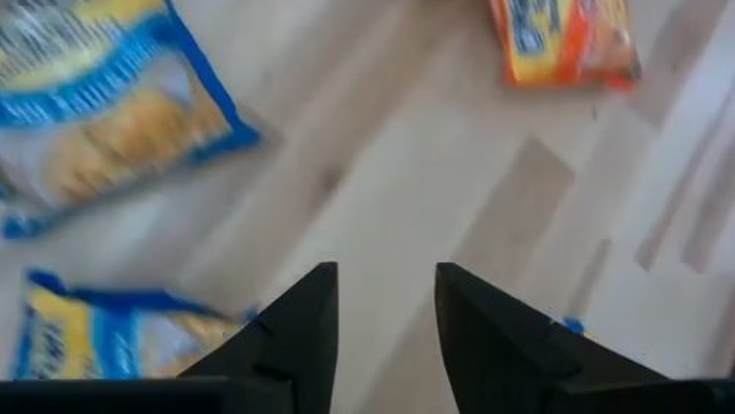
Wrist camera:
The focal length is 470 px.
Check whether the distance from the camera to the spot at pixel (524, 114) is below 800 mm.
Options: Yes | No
Yes

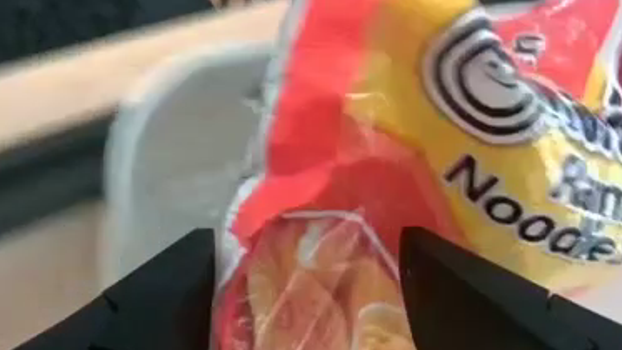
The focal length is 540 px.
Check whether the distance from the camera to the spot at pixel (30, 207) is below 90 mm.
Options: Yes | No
No

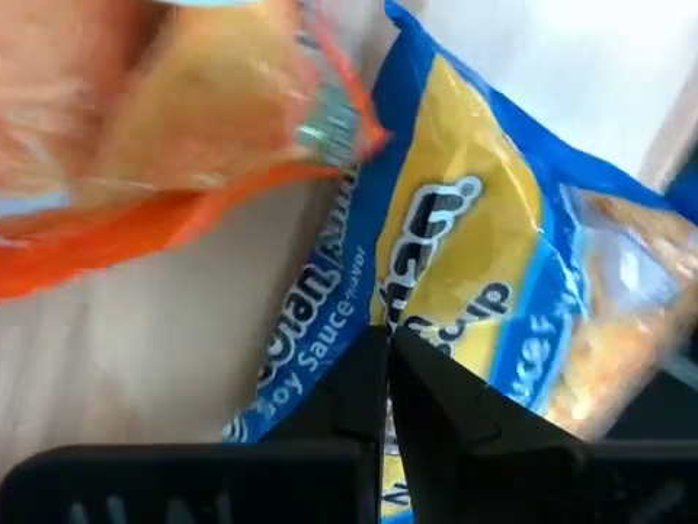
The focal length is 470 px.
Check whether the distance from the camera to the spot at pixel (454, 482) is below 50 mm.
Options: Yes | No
No

